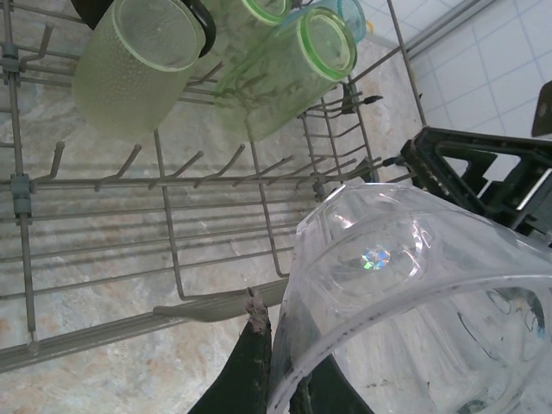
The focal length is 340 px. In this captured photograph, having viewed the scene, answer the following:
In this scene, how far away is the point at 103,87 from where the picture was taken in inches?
9.52

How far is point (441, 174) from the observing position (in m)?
0.214

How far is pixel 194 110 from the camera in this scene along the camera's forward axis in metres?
0.393

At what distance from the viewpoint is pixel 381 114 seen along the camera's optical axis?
24.56 inches

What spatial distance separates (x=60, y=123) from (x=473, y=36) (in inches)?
30.38

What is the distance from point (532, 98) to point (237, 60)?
0.580 metres

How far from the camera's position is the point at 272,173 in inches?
17.19

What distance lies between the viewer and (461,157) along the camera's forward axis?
21.8cm

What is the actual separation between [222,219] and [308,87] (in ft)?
0.560

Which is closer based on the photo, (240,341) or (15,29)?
(240,341)

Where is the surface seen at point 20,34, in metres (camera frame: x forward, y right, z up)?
(0.297, -0.226, 0.154)

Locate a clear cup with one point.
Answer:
(414,285)

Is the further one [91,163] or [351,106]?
[351,106]

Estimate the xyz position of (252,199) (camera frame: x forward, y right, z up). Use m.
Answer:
(0.407, -0.027, 0.011)

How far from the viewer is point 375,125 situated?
603 mm

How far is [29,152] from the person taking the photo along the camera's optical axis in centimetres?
28.7

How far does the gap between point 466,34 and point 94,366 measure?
2.809 feet

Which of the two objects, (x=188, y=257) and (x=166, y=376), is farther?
(x=188, y=257)
